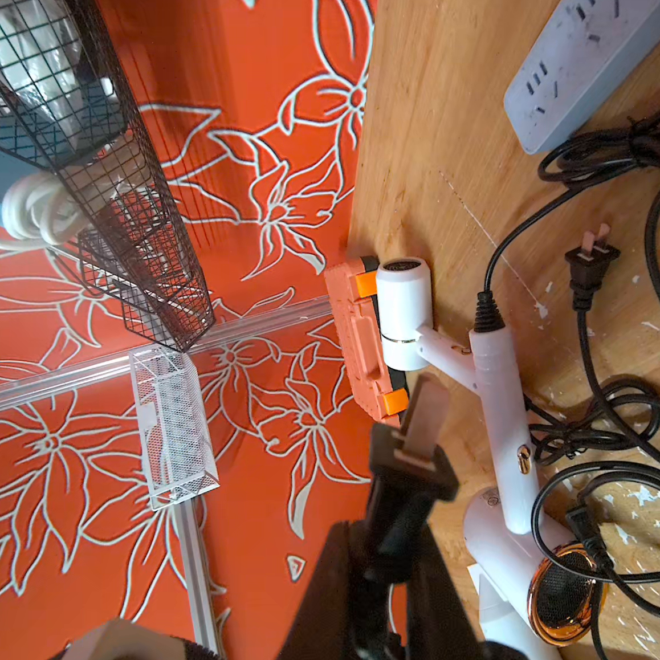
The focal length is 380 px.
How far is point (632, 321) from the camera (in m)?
0.23
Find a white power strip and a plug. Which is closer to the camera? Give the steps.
White power strip: pixel (604, 29), depth ~ 17.9 cm
Plug: pixel (589, 259), depth ~ 22.5 cm
Comparison: 17.9 < 22.5
Closer to the camera: white power strip
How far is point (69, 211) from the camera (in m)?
0.32
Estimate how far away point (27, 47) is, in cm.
25.9
